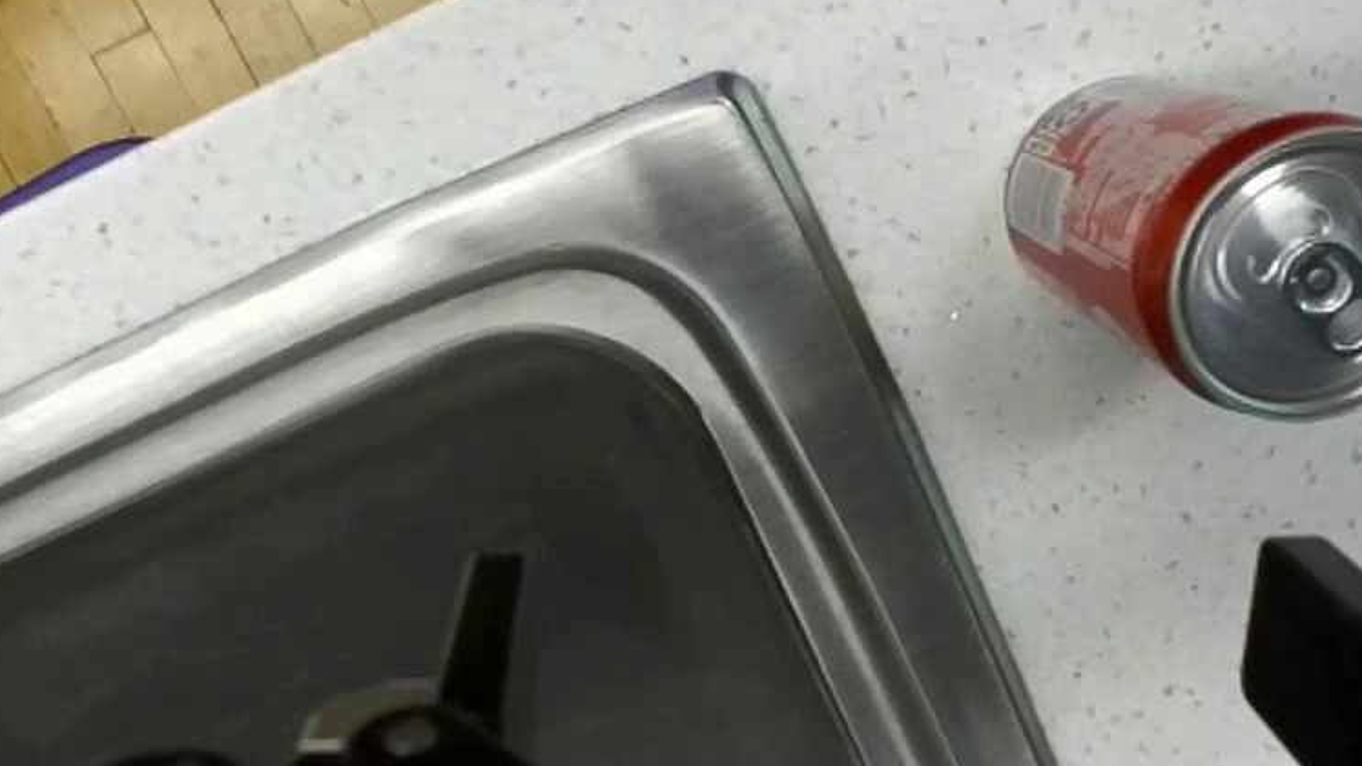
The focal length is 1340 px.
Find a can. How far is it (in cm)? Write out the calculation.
Position in the image: (1240, 225)
Edge pixels: (1207, 396), (1259, 103)
Span in pixels = sqrt((1259 - 1207)^2 + (396 - 103)^2) = 298 px
Actual span ≈ 5.4 cm
Depth = focal length * actual span / span in pixels = 1340 * 5.4 / 298 = 24.3 cm
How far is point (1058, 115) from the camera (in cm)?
31.8
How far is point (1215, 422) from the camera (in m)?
0.360
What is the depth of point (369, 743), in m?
0.115
